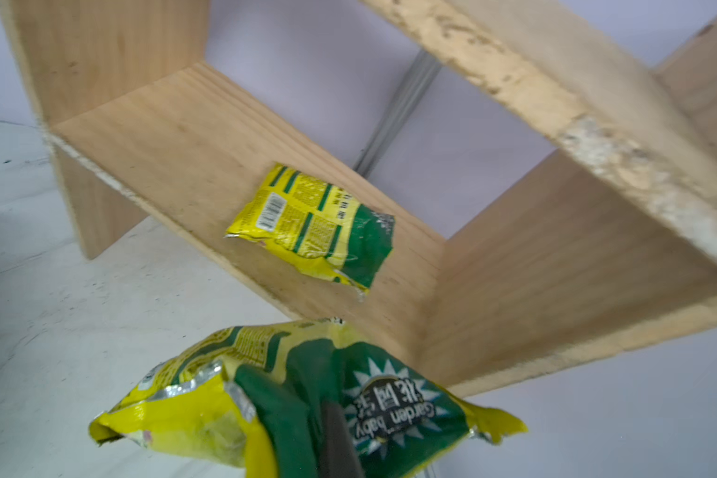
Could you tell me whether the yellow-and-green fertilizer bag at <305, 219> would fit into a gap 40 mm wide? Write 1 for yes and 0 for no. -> 0
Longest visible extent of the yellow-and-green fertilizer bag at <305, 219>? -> 12.4 cm, roughly.
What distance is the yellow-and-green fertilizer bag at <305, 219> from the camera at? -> It's roughly 27.6 cm from the lens.
